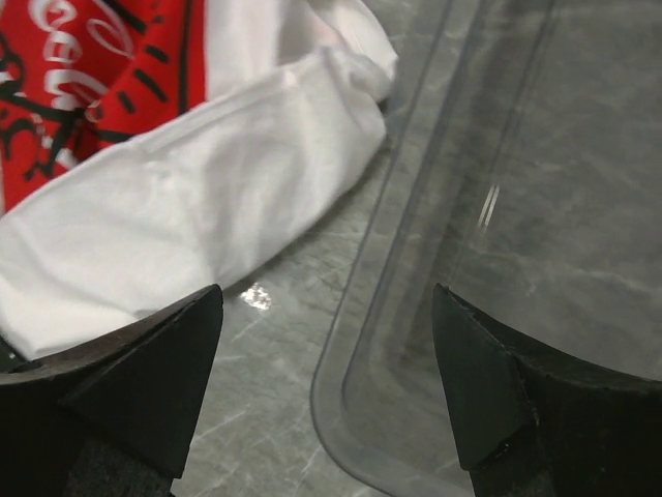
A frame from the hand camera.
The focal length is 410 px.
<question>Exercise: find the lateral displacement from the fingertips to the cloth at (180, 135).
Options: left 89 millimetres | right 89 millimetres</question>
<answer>left 89 millimetres</answer>
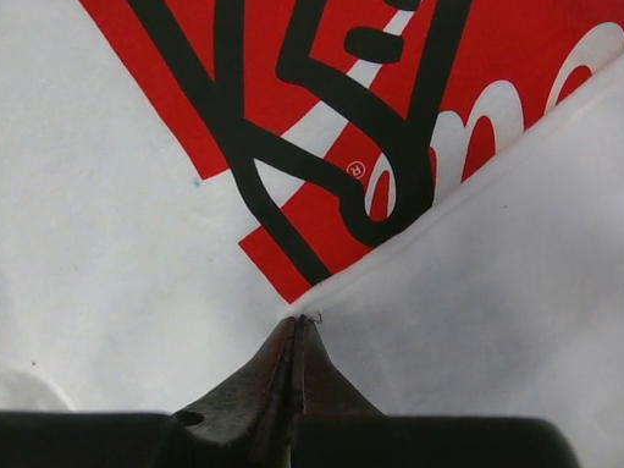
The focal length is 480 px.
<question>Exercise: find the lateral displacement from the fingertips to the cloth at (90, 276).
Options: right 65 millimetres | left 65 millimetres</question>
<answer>left 65 millimetres</answer>
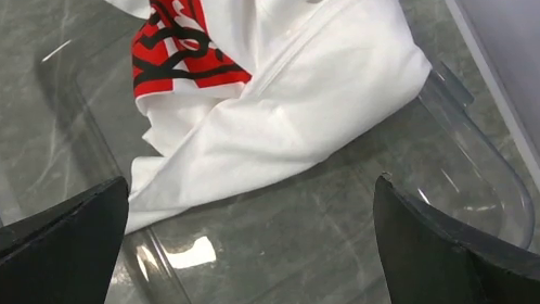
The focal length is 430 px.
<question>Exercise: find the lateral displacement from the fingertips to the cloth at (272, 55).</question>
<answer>Right 11 millimetres</answer>
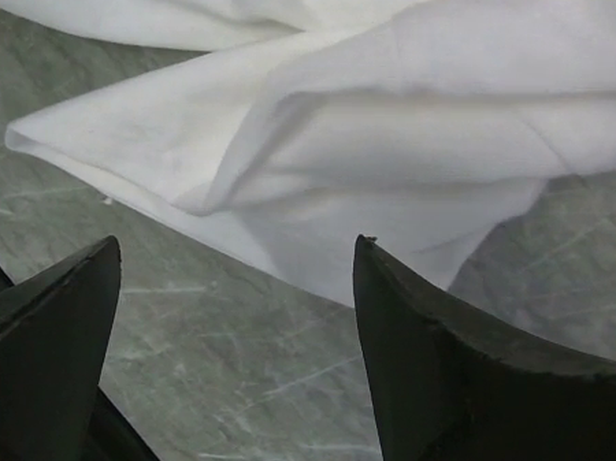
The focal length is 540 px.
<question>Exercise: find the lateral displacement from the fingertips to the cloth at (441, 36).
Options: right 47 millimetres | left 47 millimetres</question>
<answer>right 47 millimetres</answer>
